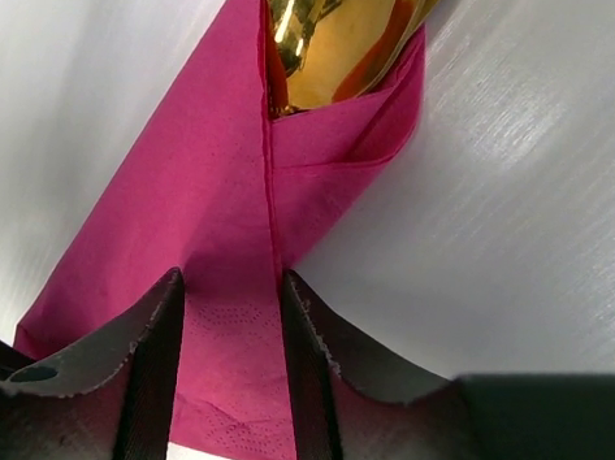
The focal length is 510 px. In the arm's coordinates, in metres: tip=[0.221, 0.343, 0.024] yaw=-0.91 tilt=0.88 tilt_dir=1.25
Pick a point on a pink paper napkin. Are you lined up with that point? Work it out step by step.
Pink paper napkin: pixel (222, 192)
Spot straight below the gripper: (231, 282)
Offset right in the picture ≈ 0.001 m
Offset up in the picture ≈ 0.028 m
Picture right, in the arm's axes = (cos(yaw), sin(yaw)) = (cos(-0.91), sin(-0.91)) = (0.614, -0.790)
Picture up, in the arm's axes = (-sin(yaw), cos(yaw)) = (0.790, 0.614)
Move = offset right × picture right + offset up × picture up = 0.001 × (0.614, -0.790) + 0.028 × (0.790, 0.614) = (0.023, 0.016) m
Target = tip + move = (0.221, 0.343) + (0.023, 0.016) = (0.244, 0.359) m
Distance to move = √(0.023² + 0.016²) = 0.028 m
Lined up (within 0.02 m)? 0.028 ≥ 0.02, so no
